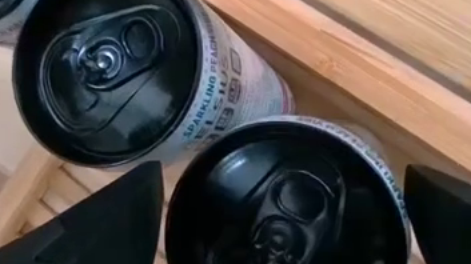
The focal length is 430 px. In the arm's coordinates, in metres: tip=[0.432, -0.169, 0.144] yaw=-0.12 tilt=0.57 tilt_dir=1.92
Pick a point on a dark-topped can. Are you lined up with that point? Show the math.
Dark-topped can: pixel (288, 240)
Going straight down, the gripper lands at: (295, 177)
Offset right in the image ≈ 0.002 m
Offset up in the image ≈ -0.013 m
Image right, in the arm's axes = (cos(yaw), sin(yaw)) = (cos(-0.12), sin(-0.12)) = (0.993, -0.120)
Image up, in the arm's axes = (-sin(yaw), cos(yaw)) = (0.120, 0.993)
Move = offset right · image right + offset up · image up = 0.002 · (0.993, -0.120) + (-0.013) · (0.120, 0.993) = (0.000, -0.013) m
Goal = tip + move = (0.432, -0.169) + (0.000, -0.013) = (0.432, -0.182) m
Distance to move = √(0.000² + (-0.013)²) = 0.013 m
Lined up (within 0.02 m)? 0.013 < 0.02, so yes
